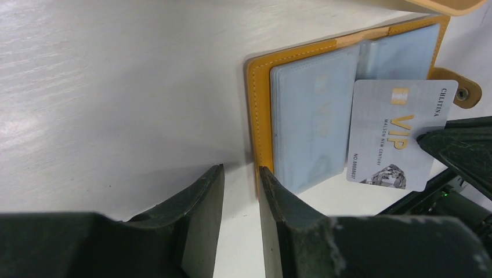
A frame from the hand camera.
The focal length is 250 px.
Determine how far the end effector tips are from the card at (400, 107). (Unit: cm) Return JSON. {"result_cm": 10.8}
